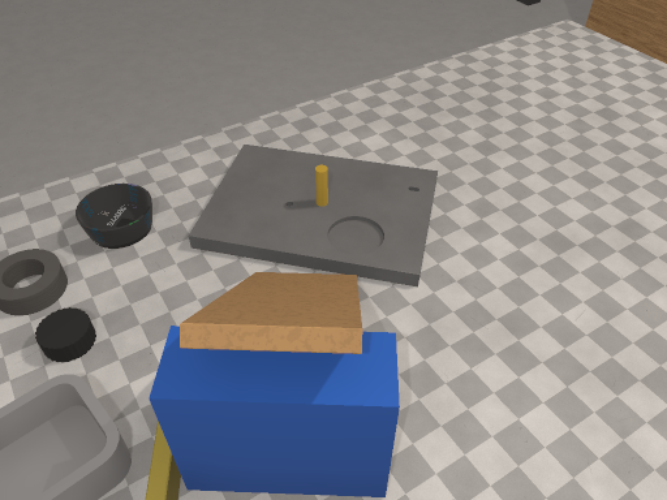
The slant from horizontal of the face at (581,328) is 0°.
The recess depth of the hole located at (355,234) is 5 mm.
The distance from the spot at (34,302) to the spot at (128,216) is 117 mm.
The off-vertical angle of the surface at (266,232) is 90°.
